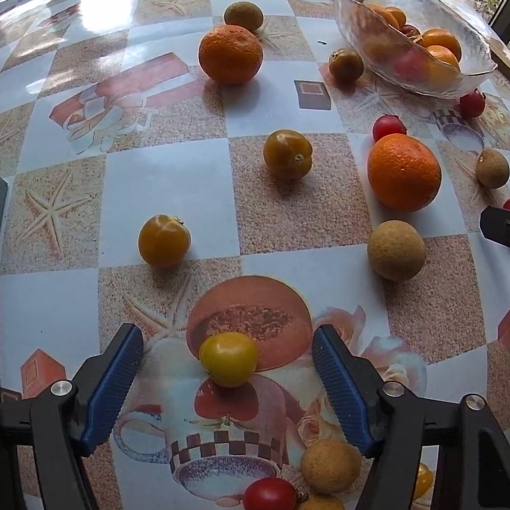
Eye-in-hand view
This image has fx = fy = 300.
- What width must the gripper clear to close on the small yellow fruit near (226, 355)? Answer in mm.
- 22 mm.
- the depth at the small yellow fruit near (226, 355)? Answer in mm.
- 105 mm.
- How far from the camera would you say the red tomato near (270, 498) is? Answer in mm.
- 87 mm.
- What is the distance between the small yellow fruit near (226, 355) and the red tomato near (270, 498), measured point to point? Answer in mm.
- 63 mm.
